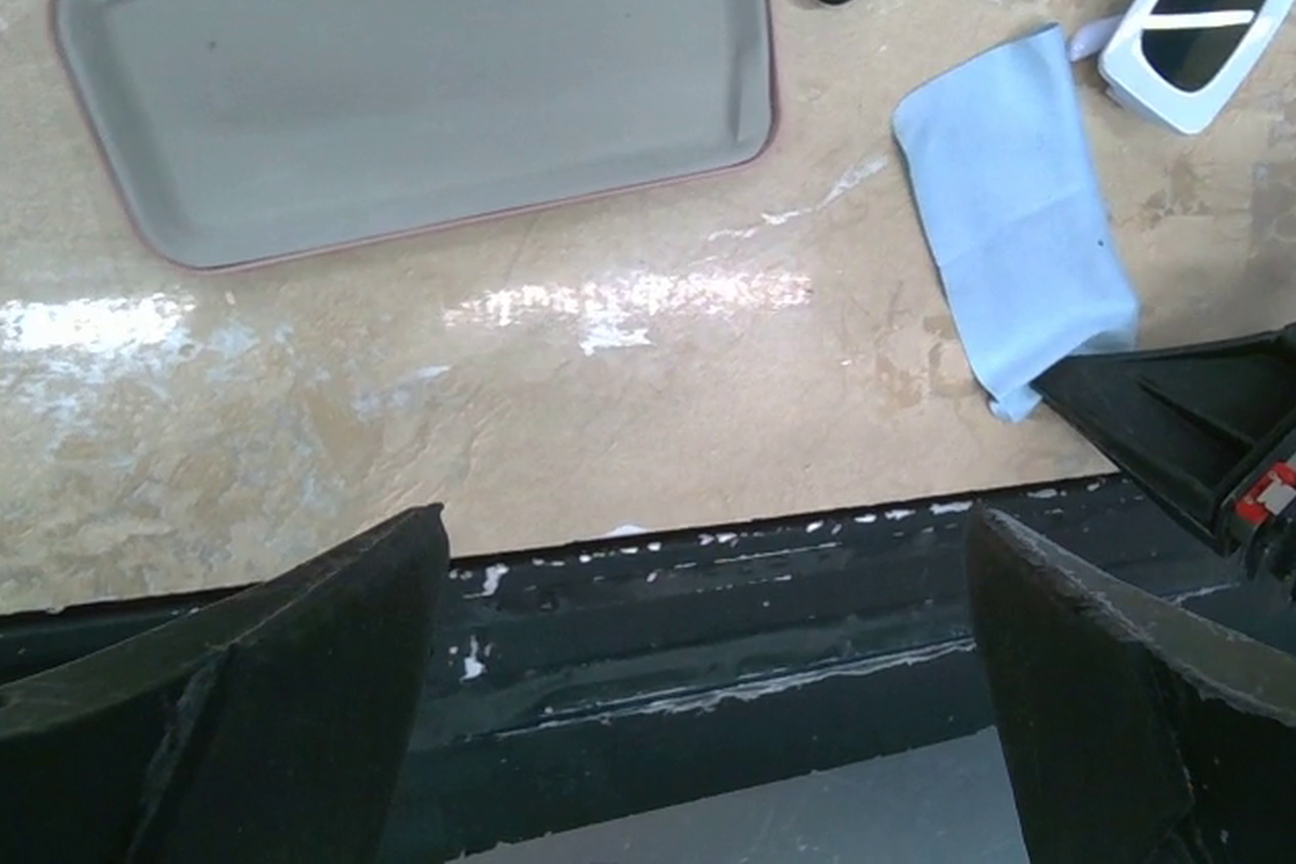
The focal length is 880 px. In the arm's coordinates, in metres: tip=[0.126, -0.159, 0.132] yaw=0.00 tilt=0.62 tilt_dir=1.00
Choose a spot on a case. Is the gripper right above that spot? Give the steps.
Case: pixel (377, 60)
Going straight down, the gripper lands at: (565, 331)
Offset right in the image ≈ -0.043 m
Offset up in the image ≈ 0.074 m
Image right, in the arm's axes = (cos(yaw), sin(yaw)) = (cos(0.00), sin(0.00)) = (1.000, 0.000)
Image up, in the arm's axes = (-sin(yaw), cos(yaw)) = (0.000, 1.000)
Move = offset right × image right + offset up × image up = -0.043 × (1.000, 0.000) + 0.074 × (0.000, 1.000) = (-0.043, 0.074) m
New position = tip + move = (0.126, -0.159) + (-0.043, 0.074) = (0.083, -0.085) m
Length of the move = √((-0.043)² + 0.074²) = 0.086 m
Lined up (within 0.02 m)? 0.086 ≥ 0.02, so no
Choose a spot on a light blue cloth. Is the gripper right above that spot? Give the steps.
Light blue cloth: pixel (987, 125)
Going straight down, the gripper lands at: (565, 331)
Offset right in the image ≈ 0.139 m
Offset up in the image ≈ 0.057 m
Image right, in the arm's axes = (cos(yaw), sin(yaw)) = (cos(0.00), sin(0.00)) = (1.000, 0.000)
Image up, in the arm's axes = (-sin(yaw), cos(yaw)) = (0.000, 1.000)
Move = offset right × image right + offset up × image up = 0.139 × (1.000, 0.000) + 0.057 × (0.000, 1.000) = (0.139, 0.057) m
New position = tip + move = (0.126, -0.159) + (0.139, 0.057) = (0.265, -0.102) m
Length of the move = √(0.139² + 0.057²) = 0.150 m
Lined up (within 0.02 m)? 0.150 ≥ 0.02, so no
